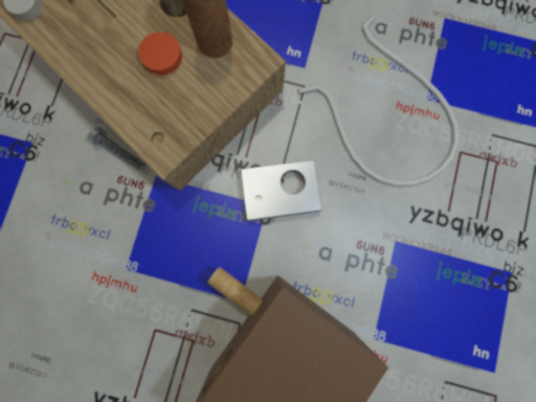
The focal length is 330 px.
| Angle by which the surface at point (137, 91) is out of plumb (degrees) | 90 |
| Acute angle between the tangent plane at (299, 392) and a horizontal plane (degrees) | 0 |
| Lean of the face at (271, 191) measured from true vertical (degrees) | 90 |
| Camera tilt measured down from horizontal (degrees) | 83 |
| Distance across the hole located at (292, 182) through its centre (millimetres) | 22 |
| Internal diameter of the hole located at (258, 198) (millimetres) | 6 |
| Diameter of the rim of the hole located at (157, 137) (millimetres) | 9 |
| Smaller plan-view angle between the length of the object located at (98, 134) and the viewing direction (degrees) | 57 |
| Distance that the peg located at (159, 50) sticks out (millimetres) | 8 |
